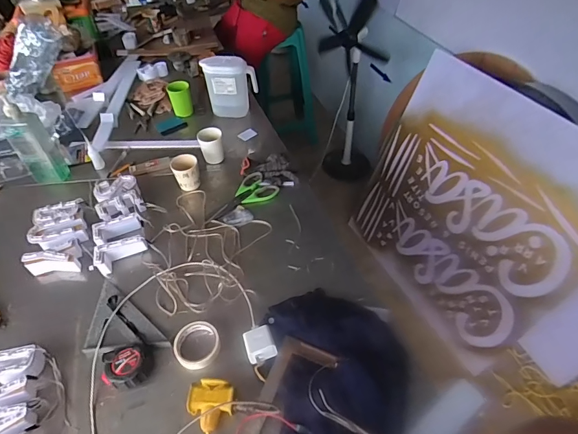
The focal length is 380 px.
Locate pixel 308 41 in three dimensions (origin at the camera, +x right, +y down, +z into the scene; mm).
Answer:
(112, -1012, 2161)

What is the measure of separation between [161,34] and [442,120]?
1365 mm

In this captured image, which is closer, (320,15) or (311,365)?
(311,365)

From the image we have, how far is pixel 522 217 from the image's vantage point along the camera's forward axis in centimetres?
123.9

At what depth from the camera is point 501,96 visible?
1.288 metres

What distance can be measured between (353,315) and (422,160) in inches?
40.30

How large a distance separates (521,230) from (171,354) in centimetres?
115.4

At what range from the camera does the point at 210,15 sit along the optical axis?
2.156 meters

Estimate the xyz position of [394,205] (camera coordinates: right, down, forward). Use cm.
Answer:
(49.2, -5.6, 175.0)

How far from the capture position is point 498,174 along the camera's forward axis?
130.4cm

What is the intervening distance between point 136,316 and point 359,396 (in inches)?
19.31

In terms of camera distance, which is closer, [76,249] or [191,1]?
[76,249]

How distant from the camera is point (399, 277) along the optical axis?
5.683ft

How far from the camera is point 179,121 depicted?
4.451ft

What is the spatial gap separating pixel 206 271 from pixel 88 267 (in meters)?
0.296

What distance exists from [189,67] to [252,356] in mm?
1276

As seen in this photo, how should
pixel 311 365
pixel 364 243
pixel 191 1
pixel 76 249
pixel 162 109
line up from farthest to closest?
pixel 191 1 > pixel 364 243 > pixel 162 109 > pixel 76 249 > pixel 311 365

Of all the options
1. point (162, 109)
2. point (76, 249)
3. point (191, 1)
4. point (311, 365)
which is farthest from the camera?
point (191, 1)

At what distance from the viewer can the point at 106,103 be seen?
140.7cm

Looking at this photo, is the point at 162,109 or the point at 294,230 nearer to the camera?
the point at 294,230

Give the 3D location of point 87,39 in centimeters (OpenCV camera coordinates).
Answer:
(-85.4, -75.1, 158.6)

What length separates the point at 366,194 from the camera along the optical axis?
78.26 inches

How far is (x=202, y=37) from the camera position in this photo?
1.954 meters
